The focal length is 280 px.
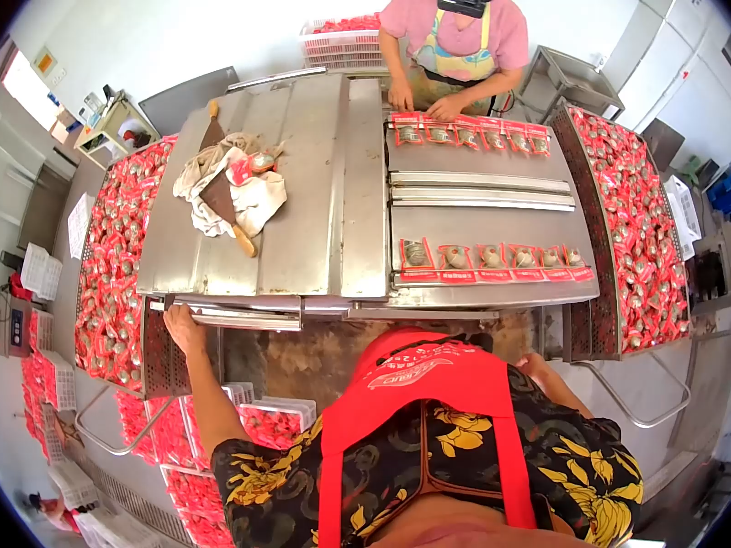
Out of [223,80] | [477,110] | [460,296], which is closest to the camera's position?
[460,296]

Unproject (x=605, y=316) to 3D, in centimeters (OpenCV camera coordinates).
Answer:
(97.1, 18.4, 81.8)

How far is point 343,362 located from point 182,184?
1138mm

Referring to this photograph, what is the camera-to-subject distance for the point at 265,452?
34.2cm

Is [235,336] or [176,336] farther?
[235,336]

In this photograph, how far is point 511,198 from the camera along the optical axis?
785 millimetres

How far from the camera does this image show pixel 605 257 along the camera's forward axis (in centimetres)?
83.1

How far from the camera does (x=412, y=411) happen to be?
0.877 ft

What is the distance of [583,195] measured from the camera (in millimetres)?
984

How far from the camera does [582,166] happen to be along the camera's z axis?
96.5 centimetres

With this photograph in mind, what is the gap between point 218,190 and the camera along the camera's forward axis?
0.589m

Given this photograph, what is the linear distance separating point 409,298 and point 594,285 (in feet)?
2.142

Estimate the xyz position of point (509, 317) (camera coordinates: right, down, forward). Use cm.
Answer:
(88.7, 27.3, 156.3)

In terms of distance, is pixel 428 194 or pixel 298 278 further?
pixel 428 194

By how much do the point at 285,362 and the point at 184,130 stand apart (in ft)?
4.169

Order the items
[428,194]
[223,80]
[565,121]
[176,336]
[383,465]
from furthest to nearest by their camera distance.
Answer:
[223,80]
[565,121]
[428,194]
[176,336]
[383,465]

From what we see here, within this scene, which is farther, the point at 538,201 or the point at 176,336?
the point at 538,201

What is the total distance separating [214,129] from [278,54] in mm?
1797

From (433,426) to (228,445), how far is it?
31.5 cm

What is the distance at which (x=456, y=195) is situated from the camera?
79.0 cm

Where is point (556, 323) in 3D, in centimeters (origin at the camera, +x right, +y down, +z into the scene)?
(145.2, 39.4, 175.8)

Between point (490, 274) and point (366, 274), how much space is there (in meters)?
0.342

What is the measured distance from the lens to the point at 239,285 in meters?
0.593
